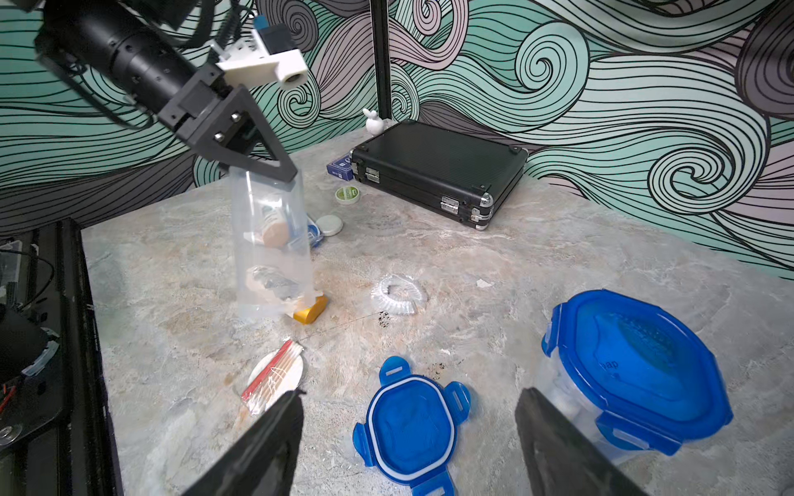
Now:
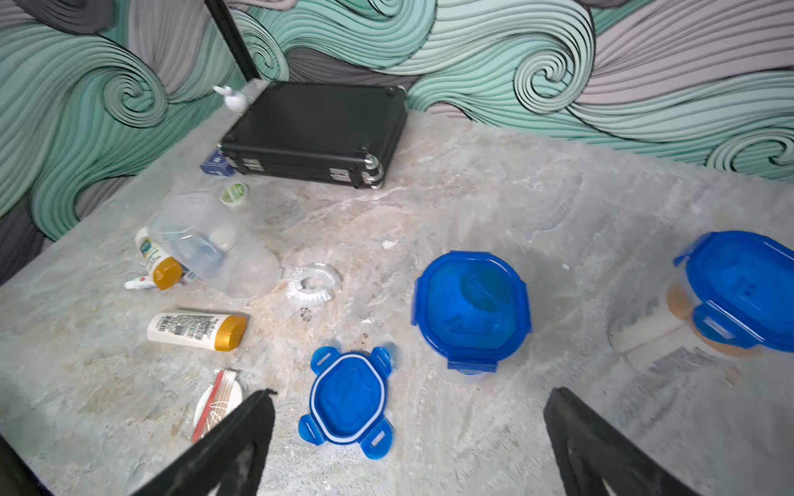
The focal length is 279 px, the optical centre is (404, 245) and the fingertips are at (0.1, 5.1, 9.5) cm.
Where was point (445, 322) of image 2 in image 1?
[597, 363]
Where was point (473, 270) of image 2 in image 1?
[633, 319]
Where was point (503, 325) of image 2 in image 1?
[685, 395]
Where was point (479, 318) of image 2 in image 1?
[646, 376]
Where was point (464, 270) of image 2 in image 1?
[621, 314]
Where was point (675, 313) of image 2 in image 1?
out of view
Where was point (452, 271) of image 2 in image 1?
[604, 311]
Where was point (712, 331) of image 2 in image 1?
out of view
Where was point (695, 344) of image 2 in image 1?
out of view
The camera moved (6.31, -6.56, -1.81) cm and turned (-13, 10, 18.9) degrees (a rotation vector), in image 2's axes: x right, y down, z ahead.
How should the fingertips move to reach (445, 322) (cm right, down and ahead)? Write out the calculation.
Match in image 1: (597, 363)
Lens distortion: small
With the camera's turn undone = (597, 363) rotated by (13, -10, -18.9) degrees = (540, 236)
Shift in x = 540 - 445 = 95 px
Pixels from centre = 540 - 404 = 136 px
Depth = (focal length · move right - pixels from centre · move ahead) / shift = (279 · 6.31 - 136 · (-1.81)) / 95 = (1760.49 - (-246.16)) / 95 = 2006.65 / 95 = 21.1 cm
Right of the camera ≈ 3.1 cm
Down from the camera ≈ 5.5 cm
Offset = (right, down, depth) - fingertips = (3.1, 5.5, 21.1) - (0.1, 5.1, 9.5) = (3.0, 0.4, 11.6) cm
Is that point where the fingertips would close? no
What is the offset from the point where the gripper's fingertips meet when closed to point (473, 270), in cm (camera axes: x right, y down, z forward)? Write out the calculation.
Match in image 1: (633, 319)
Lens distortion: small
With the camera's turn undone = (633, 319) rotated by (13, -10, -18.9) degrees = (561, 190)
Shift in x = 561 - 473 = 88 px
Pixels from centre = 561 - 404 = 157 px
Depth = (focal length · move right - pixels from centre · move ahead) / shift = (279 · 6.31 - 157 · (-1.81)) / 88 = (1760.49 - (-284.17)) / 88 = 2044.66 / 88 = 23.2 cm
Right of the camera = (x - centre x) · depth / focal length = (473 - 404) · 23.2 / 279 = 5.7 cm
Down from the camera = (y - centre y) · depth / focal length = (270 - 245) · 23.2 / 279 = 2.1 cm
Offset = (right, down, depth) - fingertips = (5.7, 2.1, 23.2) - (0.1, 5.1, 9.5) = (5.6, -3.0, 13.7) cm
Is that point where the fingertips would close? no
